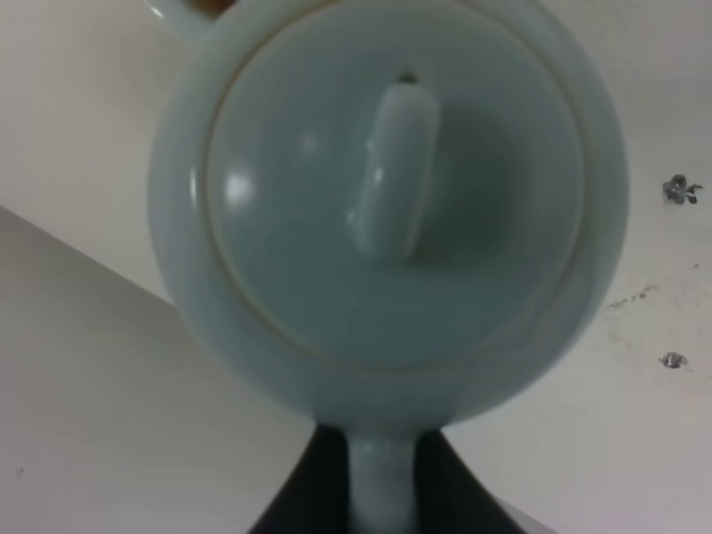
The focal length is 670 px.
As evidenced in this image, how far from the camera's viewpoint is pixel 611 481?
1.291 feet

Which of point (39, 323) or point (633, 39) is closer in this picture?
point (633, 39)

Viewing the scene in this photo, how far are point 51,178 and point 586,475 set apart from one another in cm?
34.5

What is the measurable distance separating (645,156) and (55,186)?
30.3 centimetres

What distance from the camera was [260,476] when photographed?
1.548ft

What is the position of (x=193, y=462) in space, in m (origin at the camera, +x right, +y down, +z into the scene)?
(-0.111, 0.135, 0.467)

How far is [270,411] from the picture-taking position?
47.7cm

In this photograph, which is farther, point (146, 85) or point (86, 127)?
point (86, 127)

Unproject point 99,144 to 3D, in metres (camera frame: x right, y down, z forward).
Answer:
(-0.122, -0.058, 0.324)

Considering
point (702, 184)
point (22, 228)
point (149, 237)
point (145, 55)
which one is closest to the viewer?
point (702, 184)

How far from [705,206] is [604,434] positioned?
0.172 m

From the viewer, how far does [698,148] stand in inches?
8.19

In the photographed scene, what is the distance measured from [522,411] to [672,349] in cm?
10.3

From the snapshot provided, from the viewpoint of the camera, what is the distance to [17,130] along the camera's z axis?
34.3 centimetres

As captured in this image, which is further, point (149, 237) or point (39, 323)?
point (39, 323)

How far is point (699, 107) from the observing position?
0.648 feet

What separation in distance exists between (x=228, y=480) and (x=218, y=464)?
13mm

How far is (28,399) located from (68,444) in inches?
1.54

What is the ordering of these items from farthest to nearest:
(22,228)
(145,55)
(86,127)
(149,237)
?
(22,228) > (149,237) > (86,127) > (145,55)

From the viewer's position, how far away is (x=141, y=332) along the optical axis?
464 millimetres

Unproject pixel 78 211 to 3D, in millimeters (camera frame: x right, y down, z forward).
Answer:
(-158, -30, 389)

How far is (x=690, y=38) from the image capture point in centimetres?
18.3

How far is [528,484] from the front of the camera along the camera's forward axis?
17.07 inches
